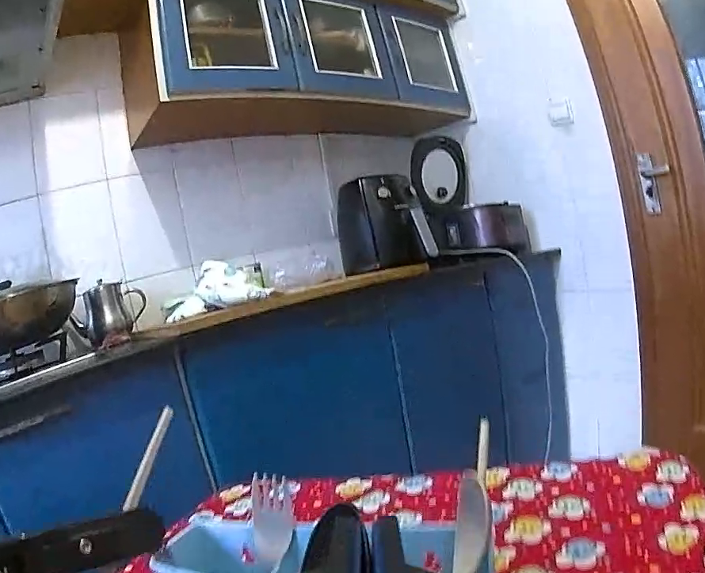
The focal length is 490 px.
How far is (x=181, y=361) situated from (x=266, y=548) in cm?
57.6

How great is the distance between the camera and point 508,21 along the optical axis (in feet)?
4.87

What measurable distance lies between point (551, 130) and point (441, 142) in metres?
0.38

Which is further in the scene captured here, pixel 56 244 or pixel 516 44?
pixel 516 44

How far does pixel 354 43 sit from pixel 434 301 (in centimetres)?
83.7

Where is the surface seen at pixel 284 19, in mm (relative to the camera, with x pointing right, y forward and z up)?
(-185, 1212, 766)

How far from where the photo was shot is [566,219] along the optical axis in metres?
1.48

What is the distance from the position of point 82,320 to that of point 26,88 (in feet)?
2.20

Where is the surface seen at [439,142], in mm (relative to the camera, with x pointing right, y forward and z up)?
(292, 1631, 511)

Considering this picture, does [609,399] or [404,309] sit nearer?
[404,309]

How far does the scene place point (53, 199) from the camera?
109.9 cm

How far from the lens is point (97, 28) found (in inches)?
45.77

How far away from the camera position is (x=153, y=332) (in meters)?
0.84

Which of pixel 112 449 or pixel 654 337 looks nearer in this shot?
pixel 112 449

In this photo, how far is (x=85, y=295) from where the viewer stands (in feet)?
3.50

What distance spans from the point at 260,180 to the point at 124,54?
1.947 ft

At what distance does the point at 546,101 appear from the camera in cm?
145.0

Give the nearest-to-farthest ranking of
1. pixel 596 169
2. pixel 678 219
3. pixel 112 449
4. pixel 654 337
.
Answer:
pixel 112 449 < pixel 678 219 < pixel 654 337 < pixel 596 169

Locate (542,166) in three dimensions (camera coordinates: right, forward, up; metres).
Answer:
(0.618, 1.514, 0.428)

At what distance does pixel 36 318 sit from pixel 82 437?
0.906ft

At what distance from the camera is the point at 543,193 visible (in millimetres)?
1530

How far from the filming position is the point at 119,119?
4.024ft

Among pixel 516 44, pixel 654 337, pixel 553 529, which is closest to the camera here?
pixel 553 529
